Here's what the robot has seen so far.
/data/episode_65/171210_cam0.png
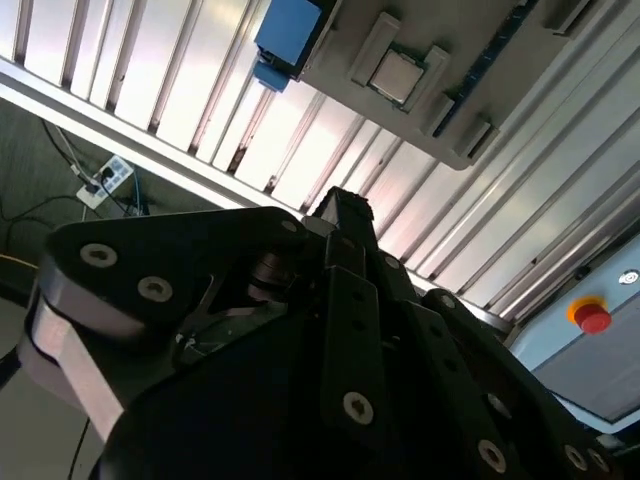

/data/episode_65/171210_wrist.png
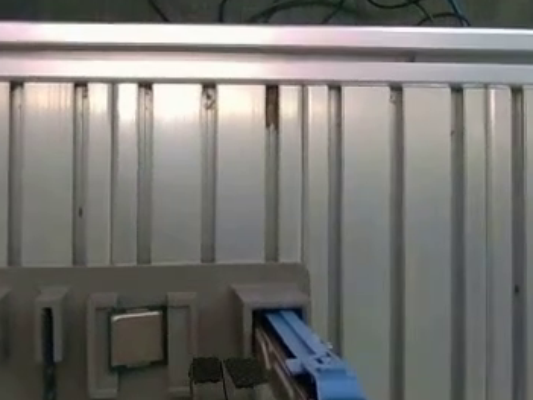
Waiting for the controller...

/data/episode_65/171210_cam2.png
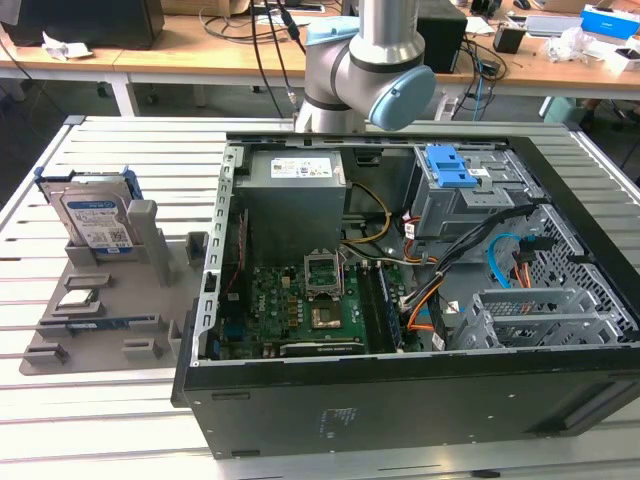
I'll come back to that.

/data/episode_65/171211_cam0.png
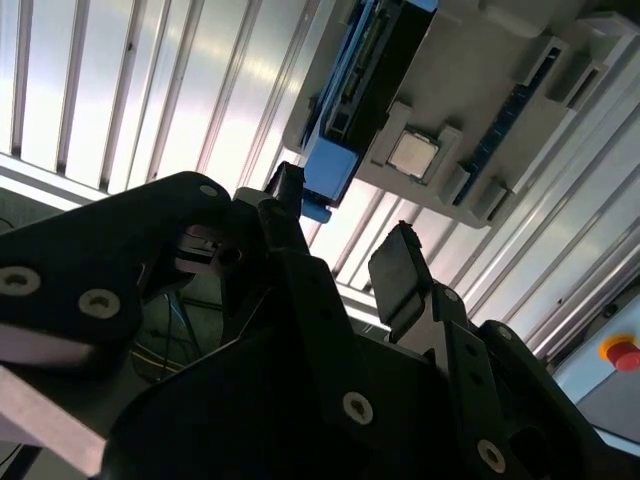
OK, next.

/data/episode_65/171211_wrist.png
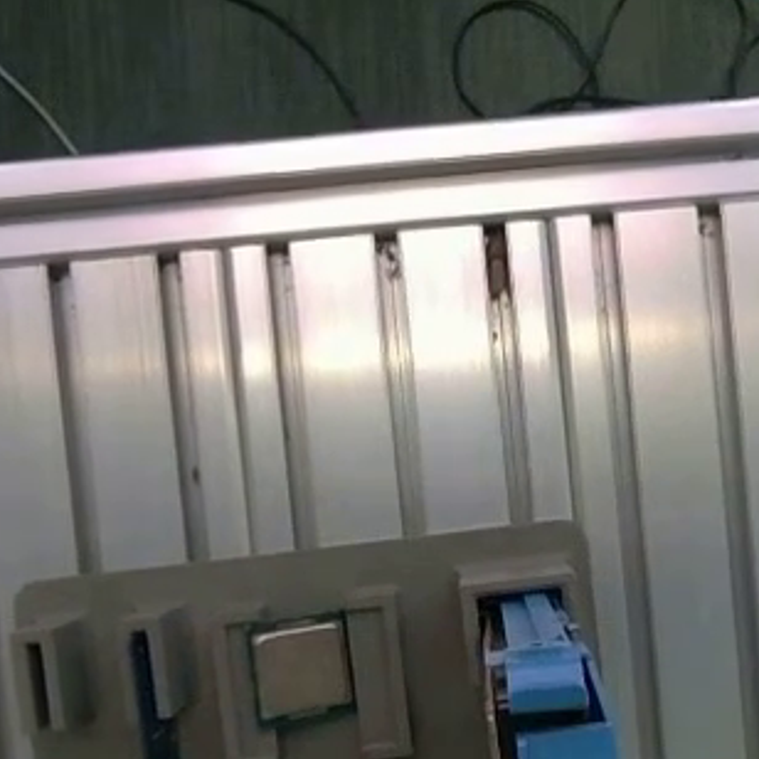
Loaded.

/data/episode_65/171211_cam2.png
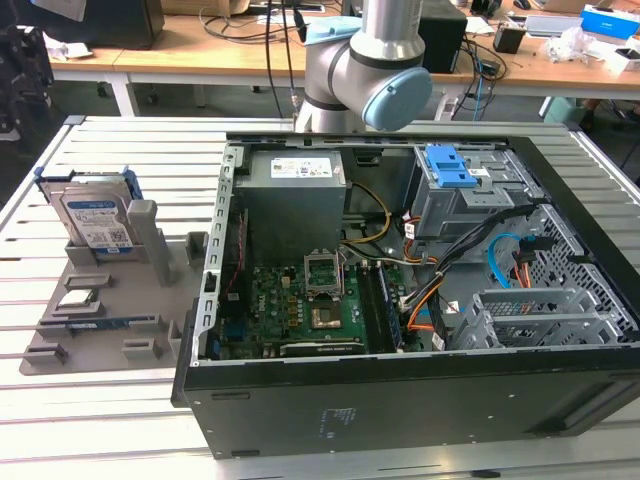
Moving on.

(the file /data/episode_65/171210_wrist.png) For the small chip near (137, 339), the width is 32 mm.
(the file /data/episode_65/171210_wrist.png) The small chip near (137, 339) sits 356 mm from the camera.
